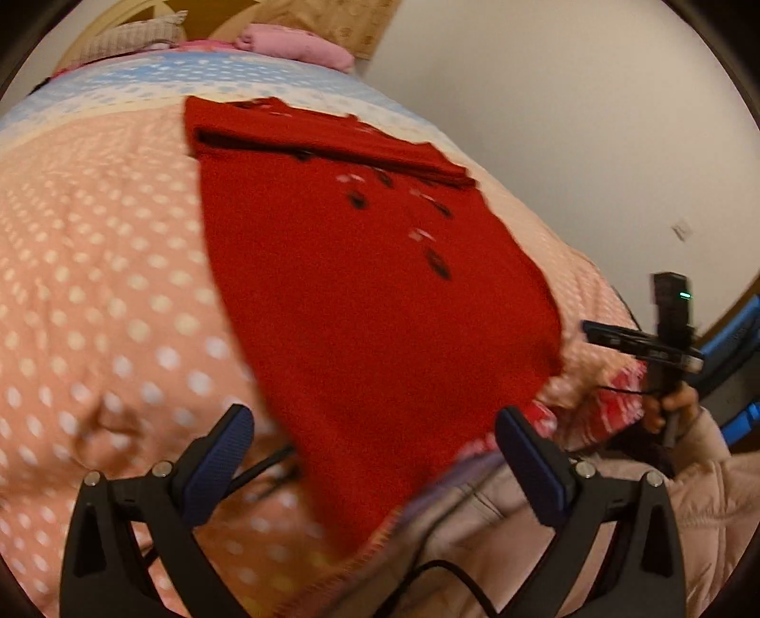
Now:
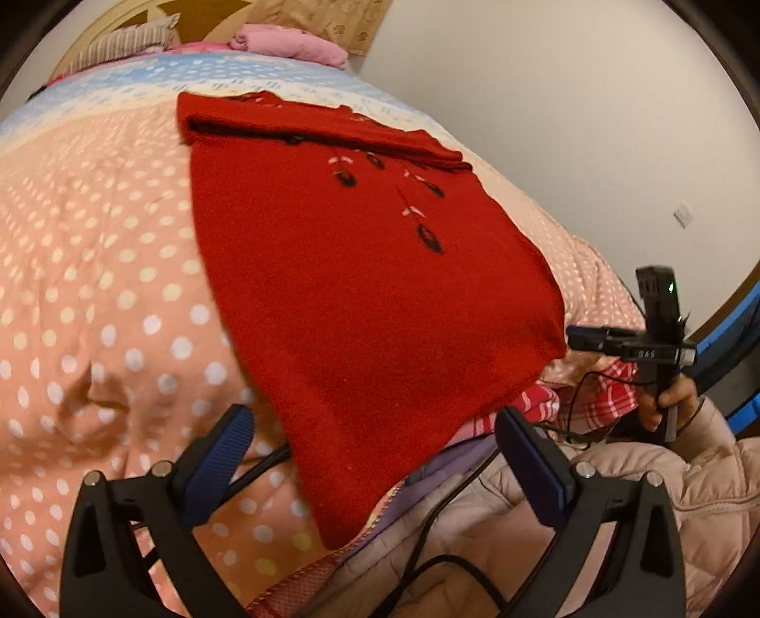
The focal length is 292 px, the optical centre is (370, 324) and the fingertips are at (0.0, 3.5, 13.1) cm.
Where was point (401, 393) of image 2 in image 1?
[408, 414]
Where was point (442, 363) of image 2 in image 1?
[448, 385]
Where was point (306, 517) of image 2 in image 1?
[318, 535]
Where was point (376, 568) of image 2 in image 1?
[379, 576]
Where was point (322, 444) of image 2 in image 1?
[335, 468]
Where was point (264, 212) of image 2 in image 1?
[275, 234]
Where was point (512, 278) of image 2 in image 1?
[516, 300]
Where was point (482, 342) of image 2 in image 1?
[487, 364]
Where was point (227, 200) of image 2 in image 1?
[237, 221]
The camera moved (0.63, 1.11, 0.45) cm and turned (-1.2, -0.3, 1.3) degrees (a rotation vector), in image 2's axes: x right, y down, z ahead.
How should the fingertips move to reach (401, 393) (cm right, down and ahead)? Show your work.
Same point in image 1: (408, 414)
Lens distortion: too large to triangulate
Depth ~ 15.6 cm
Right of the camera = (x - centre x) * depth / focal length = (401 - 370) * 15.6 / 292 = 1.7 cm
Down from the camera = (y - centre y) * depth / focal length = (393 - 324) * 15.6 / 292 = 3.7 cm
From the fingertips = (right, down, depth) - fingertips = (1.7, 3.7, 15.6) - (0.0, 3.5, 13.1) = (1.7, 0.2, 2.5) cm
If I closed now, would that point be between the fingertips? no
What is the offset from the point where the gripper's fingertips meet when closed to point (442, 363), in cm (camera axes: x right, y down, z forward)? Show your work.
Same point in image 1: (448, 385)
Lens distortion: too large to triangulate
Depth ~ 17.8 cm
Right of the camera = (x - centre x) * depth / focal length = (442 - 370) * 17.8 / 292 = 4.4 cm
Down from the camera = (y - centre y) * depth / focal length = (363 - 324) * 17.8 / 292 = 2.4 cm
From the fingertips = (right, down, depth) - fingertips = (4.4, 2.4, 17.8) - (0.0, 3.5, 13.1) = (4.4, -1.1, 4.7) cm
If I closed now, would that point be between the fingertips? no
